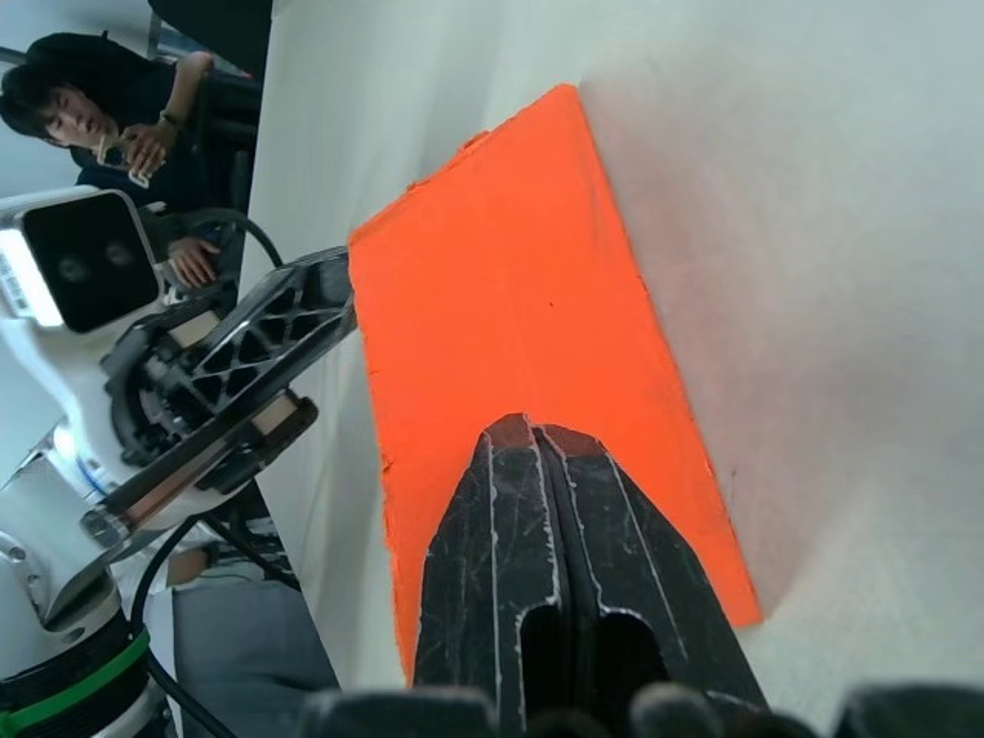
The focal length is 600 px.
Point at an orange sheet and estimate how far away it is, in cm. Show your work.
Location: (503, 300)
Opposite edges: (382, 446), (667, 350)
Apparent size = √((667 − 382)² + (446 − 350)²) = 301 px
Actual size ≈ 6.4 cm
Distance from the camera = focal length × actual size ÷ apparent size = 600 × 6.4 ÷ 301 = 12.8 cm
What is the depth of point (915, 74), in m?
0.095
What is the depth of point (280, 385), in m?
0.187
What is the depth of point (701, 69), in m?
0.129
